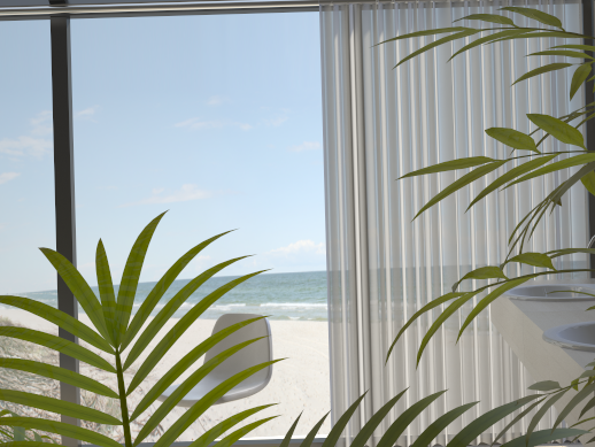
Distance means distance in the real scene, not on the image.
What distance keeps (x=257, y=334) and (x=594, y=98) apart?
1885mm

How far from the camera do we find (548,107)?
451 centimetres

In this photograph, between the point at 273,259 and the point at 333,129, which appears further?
the point at 273,259

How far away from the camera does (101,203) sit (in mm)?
14886

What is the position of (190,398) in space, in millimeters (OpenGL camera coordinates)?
(-427, -701, -4174)

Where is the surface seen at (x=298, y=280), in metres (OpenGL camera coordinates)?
(0.02, -0.84, -15.10)

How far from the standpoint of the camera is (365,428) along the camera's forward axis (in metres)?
1.06

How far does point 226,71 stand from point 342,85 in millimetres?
10605

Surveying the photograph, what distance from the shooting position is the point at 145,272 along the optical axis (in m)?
15.0

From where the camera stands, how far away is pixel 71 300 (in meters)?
4.86

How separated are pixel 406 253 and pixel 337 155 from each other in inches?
21.5

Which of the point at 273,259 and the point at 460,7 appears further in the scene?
the point at 273,259

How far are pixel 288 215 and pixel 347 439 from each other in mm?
10514

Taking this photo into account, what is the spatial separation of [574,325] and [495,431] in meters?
1.92

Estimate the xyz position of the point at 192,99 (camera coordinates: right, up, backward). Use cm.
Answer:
(-153, 182, -1504)

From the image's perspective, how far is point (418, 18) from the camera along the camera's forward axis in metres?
4.53

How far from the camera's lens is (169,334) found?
884mm

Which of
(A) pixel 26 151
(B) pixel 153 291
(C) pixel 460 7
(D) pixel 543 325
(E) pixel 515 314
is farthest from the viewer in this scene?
(A) pixel 26 151

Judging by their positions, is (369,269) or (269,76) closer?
(369,269)

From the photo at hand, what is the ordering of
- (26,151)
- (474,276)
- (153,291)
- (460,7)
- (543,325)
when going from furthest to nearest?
(26,151), (460,7), (543,325), (474,276), (153,291)

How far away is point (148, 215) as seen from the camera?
15012 millimetres

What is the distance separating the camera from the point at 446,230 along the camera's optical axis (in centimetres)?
460

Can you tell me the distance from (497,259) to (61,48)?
2246mm
